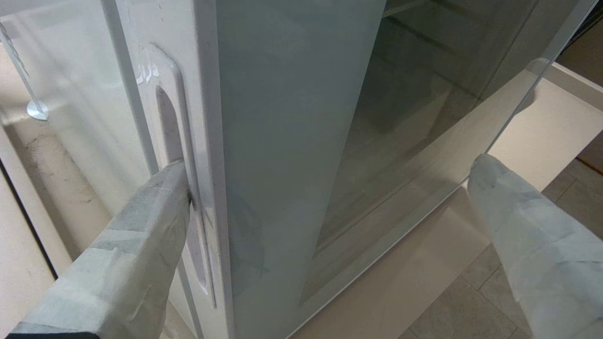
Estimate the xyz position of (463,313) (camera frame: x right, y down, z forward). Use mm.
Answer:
(586, 524, 1347)

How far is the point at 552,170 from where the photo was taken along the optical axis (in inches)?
22.41

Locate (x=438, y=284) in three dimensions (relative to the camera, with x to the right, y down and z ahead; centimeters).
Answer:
(15.3, 12.9, 41.7)

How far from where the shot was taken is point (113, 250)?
0.101 m

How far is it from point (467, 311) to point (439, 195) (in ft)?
3.712

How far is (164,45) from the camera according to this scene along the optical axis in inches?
3.94

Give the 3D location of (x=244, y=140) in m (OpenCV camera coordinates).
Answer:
(-0.019, -0.009, 0.122)

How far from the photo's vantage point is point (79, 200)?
16.51 inches

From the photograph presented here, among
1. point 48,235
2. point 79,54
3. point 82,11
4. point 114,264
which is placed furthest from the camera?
point 48,235

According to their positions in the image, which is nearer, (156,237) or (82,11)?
(156,237)

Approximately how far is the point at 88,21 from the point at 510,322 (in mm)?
1598

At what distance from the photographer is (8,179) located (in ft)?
1.380

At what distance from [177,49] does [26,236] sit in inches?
15.57

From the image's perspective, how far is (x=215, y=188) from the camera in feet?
0.406

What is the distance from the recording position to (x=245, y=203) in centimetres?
14.4

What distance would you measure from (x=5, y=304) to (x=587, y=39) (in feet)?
7.184

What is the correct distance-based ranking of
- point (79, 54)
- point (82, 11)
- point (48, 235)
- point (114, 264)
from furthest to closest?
point (48, 235)
point (79, 54)
point (82, 11)
point (114, 264)

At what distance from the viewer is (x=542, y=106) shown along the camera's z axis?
0.700 meters

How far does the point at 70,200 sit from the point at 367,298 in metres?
0.344

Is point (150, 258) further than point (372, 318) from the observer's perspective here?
No

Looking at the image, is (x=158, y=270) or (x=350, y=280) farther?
(x=350, y=280)

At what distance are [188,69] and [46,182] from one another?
0.427 metres

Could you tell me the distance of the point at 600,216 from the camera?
1730mm
